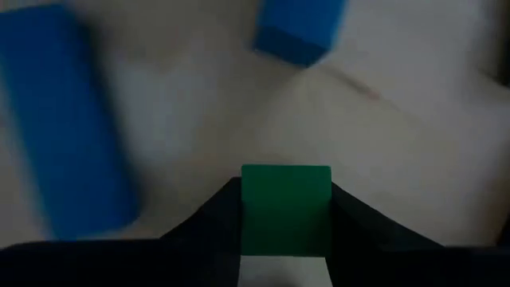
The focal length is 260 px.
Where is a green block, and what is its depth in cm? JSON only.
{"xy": [285, 190], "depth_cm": 8.7}
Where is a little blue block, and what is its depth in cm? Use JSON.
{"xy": [298, 22], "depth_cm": 9.4}
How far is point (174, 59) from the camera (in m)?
0.114
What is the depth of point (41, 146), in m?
0.096
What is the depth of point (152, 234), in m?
0.115
